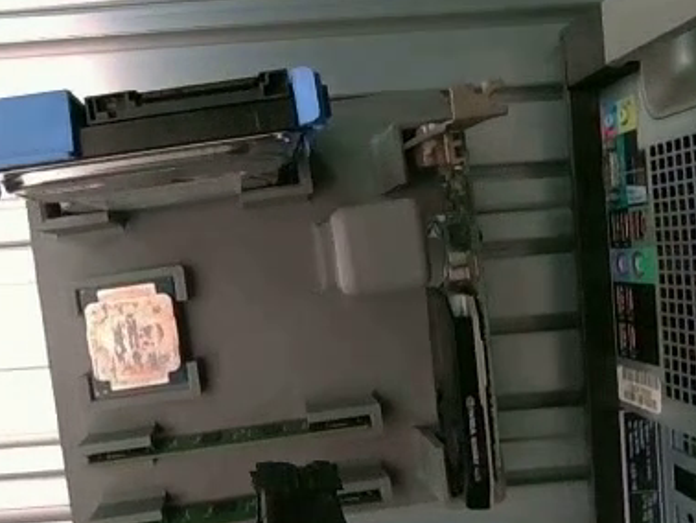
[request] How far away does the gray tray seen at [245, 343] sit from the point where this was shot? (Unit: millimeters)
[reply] 359 mm.
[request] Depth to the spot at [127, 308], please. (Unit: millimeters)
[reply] 340 mm.
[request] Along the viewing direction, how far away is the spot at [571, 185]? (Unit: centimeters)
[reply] 37.5 cm.
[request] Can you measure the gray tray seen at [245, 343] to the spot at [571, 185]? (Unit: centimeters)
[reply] 18.0 cm.
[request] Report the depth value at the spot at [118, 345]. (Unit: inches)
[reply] 13.3 in.
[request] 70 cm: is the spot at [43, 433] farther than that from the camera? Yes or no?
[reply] No.
